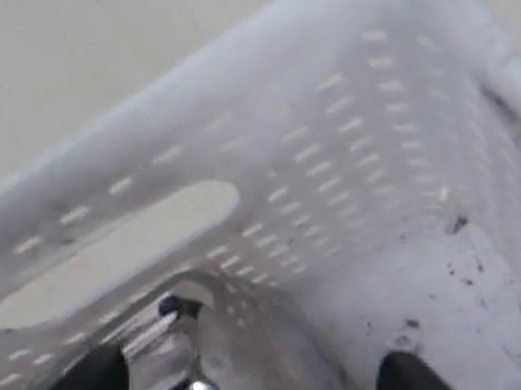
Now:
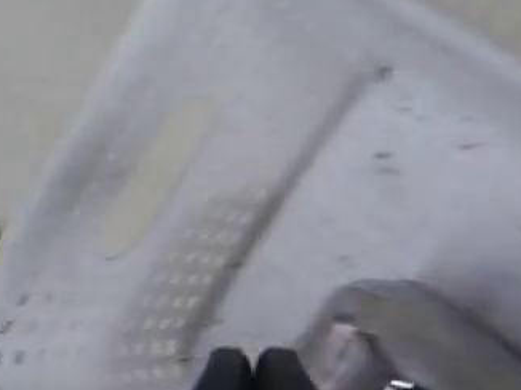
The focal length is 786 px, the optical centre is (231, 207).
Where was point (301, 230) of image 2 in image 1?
out of view
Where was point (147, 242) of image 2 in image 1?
out of view
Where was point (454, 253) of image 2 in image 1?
out of view
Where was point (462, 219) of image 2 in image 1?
out of view
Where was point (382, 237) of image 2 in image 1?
out of view
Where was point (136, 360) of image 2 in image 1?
out of view
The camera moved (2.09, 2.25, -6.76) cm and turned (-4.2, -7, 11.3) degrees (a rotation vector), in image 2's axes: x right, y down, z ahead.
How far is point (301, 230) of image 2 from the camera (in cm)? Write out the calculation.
Match in image 1: out of view, so can't triangulate
Depth by eye ≈ 25.1 cm
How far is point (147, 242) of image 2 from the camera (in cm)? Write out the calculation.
Match in image 1: out of view, so can't triangulate
Depth by eye ≈ 22.8 cm
